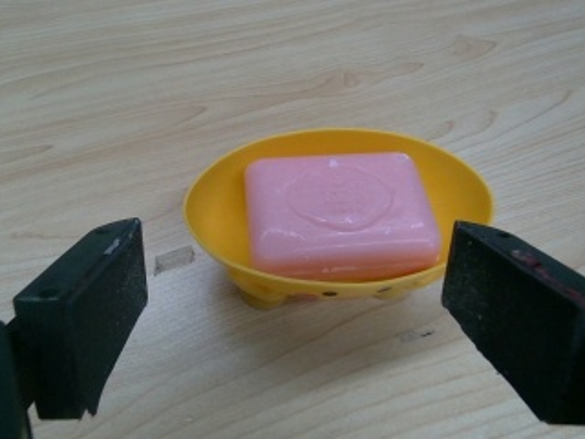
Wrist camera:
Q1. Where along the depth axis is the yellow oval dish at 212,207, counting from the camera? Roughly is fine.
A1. Depth: 174 mm.

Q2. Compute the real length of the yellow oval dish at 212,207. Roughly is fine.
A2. 125 mm or so.

